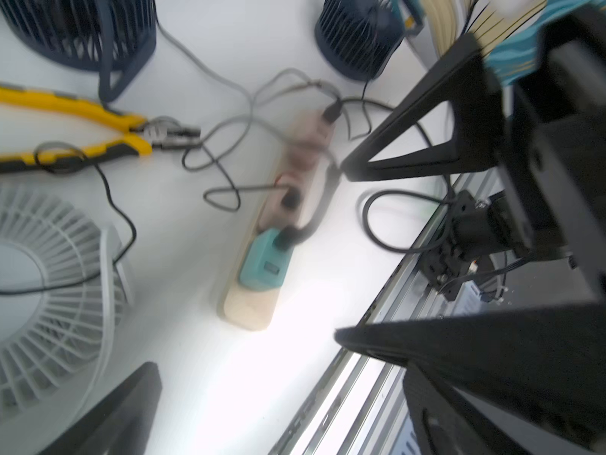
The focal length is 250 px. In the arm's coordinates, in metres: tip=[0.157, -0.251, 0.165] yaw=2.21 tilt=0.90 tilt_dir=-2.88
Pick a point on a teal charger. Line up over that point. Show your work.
Teal charger: pixel (265, 266)
Spot straight below the gripper: (208, 343)
Error right in the image ~ 0.024 m
Error up in the image ~ 0.054 m
Image right, in the arm's axes = (cos(yaw), sin(yaw)) = (cos(2.21), sin(2.21)) = (-0.597, 0.803)
Image up, in the arm's axes = (-sin(yaw), cos(yaw)) = (-0.803, -0.597)
Move = error right * image right + error up * image up = 0.024 * (-0.597, 0.803) + 0.054 * (-0.803, -0.597) = (-0.058, -0.013) m
New position = tip + move = (0.157, -0.251) + (-0.058, -0.013) = (0.099, -0.264) m
Distance to move = sqrt((-0.058)**2 + (-0.013)**2) = 0.059 m
Lined up before the move (within 0.02 m)? 0.059 >= 0.02, so no
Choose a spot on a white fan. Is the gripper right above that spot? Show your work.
White fan: pixel (2, 350)
Spot straight below the gripper: (208, 343)
Error right in the image ~ -0.117 m
Error up in the image ~ 0.005 m (measured parallel to the ground, though from here the point appears below the landing spot)
Image right, in the arm's axes = (cos(yaw), sin(yaw)) = (cos(2.21), sin(2.21)) = (-0.597, 0.803)
Image up, in the arm's axes = (-sin(yaw), cos(yaw)) = (-0.803, -0.597)
Move = error right * image right + error up * image up = -0.117 * (-0.597, 0.803) + 0.005 * (-0.803, -0.597) = (0.066, -0.097) m
New position = tip + move = (0.157, -0.251) + (0.066, -0.097) = (0.223, -0.348) m
Distance to move = sqrt(0.066**2 + (-0.097)**2) = 0.117 m
Lined up (within 0.02 m)? 0.117 >= 0.02, so no
